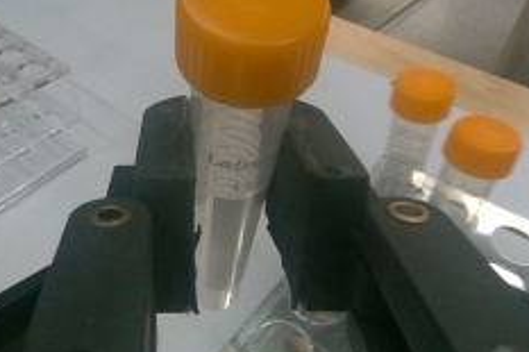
If this photo were rotated 90 degrees clockwise, would the orange screw cap seen at (423,89) be above or below the orange-capped tube seen at (253,12)?
A) above B) below
B)
If something moved straight from the lens to each object at the same pace, which trip, to the orange screw cap seen at (423,89) or the orange-capped tube seen at (253,12), would be slower?
A) the orange-capped tube B) the orange screw cap
B)
Suppose both were swapped for identical balls at the same spots. Which ball would appear larger, the orange-capped tube seen at (253,12) or the orange screw cap seen at (423,89)?
A) the orange screw cap B) the orange-capped tube
B)
